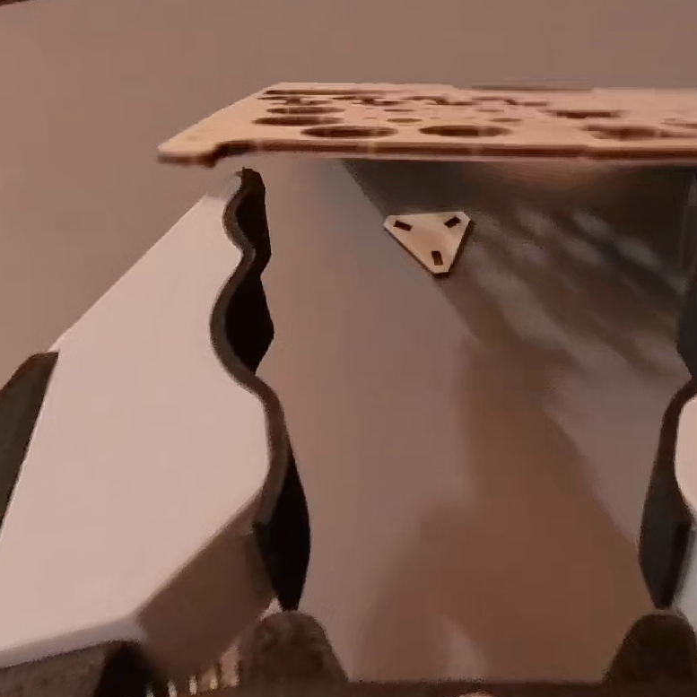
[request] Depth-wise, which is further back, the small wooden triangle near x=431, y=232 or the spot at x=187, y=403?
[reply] The small wooden triangle near x=431, y=232
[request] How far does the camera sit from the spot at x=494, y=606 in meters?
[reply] Approximately 0.182 m
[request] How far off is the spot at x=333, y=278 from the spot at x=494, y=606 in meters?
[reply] Approximately 0.108 m
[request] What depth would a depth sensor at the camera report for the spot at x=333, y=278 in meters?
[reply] Approximately 0.234 m
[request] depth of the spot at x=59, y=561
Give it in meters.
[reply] Approximately 0.075 m
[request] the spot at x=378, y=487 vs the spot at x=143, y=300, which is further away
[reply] The spot at x=378, y=487
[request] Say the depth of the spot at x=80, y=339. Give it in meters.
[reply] Approximately 0.100 m
